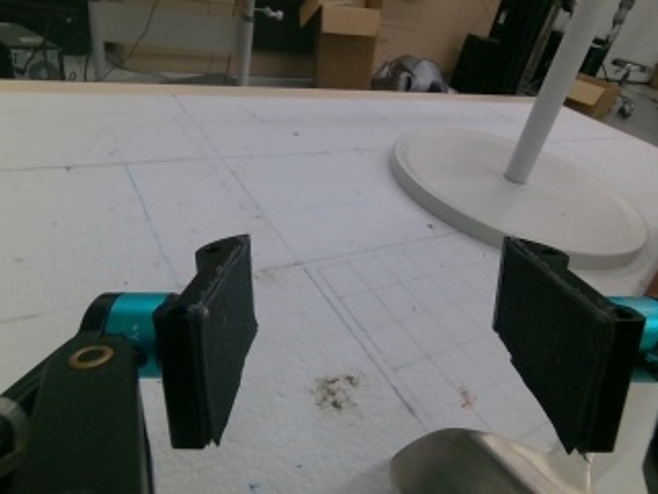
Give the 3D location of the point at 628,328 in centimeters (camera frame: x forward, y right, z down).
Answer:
(6.7, 4.6, 1.2)

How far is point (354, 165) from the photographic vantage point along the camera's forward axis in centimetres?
35.8

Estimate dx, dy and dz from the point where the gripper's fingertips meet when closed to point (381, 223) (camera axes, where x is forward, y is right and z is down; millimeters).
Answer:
(180, 24, -23)

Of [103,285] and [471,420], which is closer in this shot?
[471,420]

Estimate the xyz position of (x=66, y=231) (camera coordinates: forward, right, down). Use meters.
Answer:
(0.227, -0.134, -0.008)

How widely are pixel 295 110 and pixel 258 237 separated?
22.7 centimetres

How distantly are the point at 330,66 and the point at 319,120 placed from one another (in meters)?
2.09

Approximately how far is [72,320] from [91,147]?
0.17 m

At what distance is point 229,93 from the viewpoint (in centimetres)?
44.5

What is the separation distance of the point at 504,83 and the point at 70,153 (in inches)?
124.93

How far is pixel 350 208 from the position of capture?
0.30 meters

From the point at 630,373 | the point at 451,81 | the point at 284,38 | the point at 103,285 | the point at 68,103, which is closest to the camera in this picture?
the point at 630,373

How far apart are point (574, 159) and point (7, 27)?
1812 mm

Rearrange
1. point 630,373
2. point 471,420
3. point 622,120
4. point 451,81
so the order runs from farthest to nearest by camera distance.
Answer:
point 622,120
point 451,81
point 471,420
point 630,373

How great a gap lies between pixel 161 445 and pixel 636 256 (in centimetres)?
32.7

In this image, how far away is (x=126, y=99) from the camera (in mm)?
382

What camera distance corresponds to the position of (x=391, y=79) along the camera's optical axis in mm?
2696

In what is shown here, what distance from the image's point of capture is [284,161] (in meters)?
0.34

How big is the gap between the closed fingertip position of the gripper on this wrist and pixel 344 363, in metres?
0.09

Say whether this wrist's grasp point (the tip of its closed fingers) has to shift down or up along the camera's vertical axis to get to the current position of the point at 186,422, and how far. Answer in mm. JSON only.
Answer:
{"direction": "down", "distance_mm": 21}

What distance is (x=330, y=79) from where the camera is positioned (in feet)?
7.83

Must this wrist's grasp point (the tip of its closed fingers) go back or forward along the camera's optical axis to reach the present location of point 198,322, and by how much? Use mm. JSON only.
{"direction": "back", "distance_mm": 43}

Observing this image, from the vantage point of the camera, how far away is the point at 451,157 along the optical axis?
383 millimetres

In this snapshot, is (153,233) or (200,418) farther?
(153,233)

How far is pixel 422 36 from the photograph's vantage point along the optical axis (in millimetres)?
3131

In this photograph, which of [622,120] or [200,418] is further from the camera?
[622,120]

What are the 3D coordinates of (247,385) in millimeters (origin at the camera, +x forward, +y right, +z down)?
(174, -32, 54)
